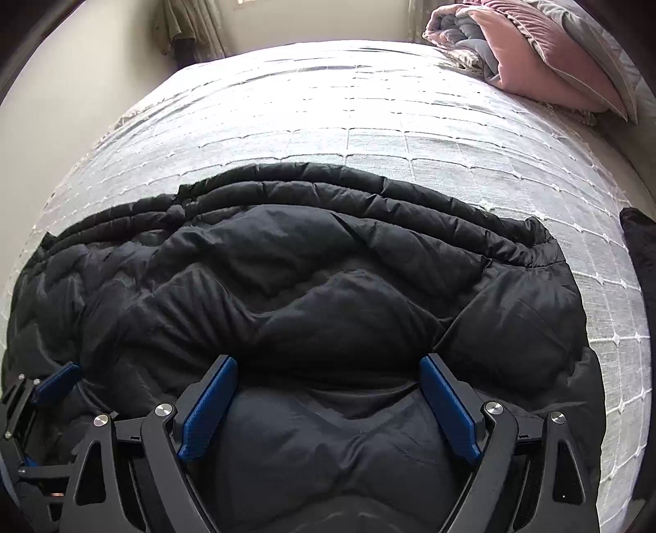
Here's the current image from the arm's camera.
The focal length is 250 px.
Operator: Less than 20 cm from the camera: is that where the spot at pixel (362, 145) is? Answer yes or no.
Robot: no
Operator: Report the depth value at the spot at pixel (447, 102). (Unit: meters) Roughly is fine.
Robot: 0.33 m
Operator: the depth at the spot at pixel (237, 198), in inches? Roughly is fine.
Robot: 7 in
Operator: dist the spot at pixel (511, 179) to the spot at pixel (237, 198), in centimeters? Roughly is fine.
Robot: 31 cm
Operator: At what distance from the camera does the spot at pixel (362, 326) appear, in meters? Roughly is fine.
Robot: 0.12 m
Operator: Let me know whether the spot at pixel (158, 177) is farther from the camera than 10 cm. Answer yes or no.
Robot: yes
